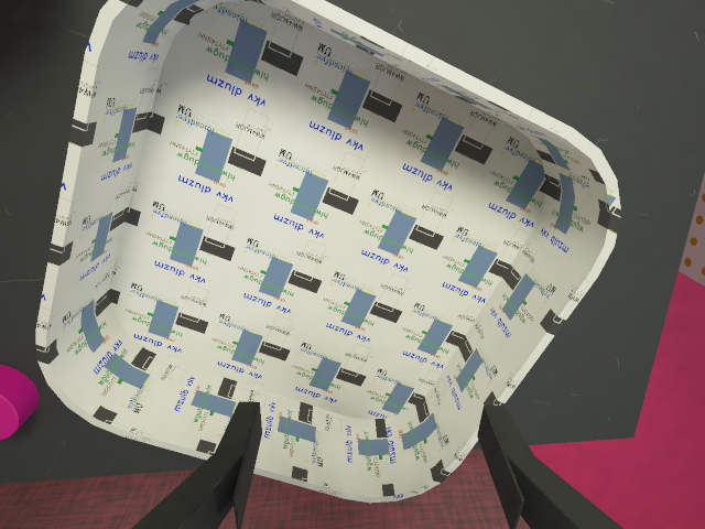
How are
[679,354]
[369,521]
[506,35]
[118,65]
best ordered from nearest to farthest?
[118,65] < [506,35] < [369,521] < [679,354]

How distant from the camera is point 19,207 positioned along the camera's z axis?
262 mm

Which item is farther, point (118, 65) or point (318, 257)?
point (318, 257)

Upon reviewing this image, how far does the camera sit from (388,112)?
24.3cm

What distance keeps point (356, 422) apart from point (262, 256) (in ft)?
0.494

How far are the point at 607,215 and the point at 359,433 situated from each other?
22.2 cm

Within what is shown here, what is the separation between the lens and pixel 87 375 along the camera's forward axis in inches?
9.89

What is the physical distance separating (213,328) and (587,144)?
0.248 metres

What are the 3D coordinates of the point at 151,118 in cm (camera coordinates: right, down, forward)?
(-11.3, -8.2, 24.1)

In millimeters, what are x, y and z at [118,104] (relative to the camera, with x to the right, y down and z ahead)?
(-109, -75, 198)

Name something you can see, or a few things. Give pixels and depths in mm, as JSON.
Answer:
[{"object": "bin", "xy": [308, 241], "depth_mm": 273}]

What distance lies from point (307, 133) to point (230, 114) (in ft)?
0.145

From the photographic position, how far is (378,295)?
29.0 cm

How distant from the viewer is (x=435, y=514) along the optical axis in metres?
0.646

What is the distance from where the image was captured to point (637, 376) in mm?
329

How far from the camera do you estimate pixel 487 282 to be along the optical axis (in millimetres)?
289

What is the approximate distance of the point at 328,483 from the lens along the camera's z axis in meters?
0.271
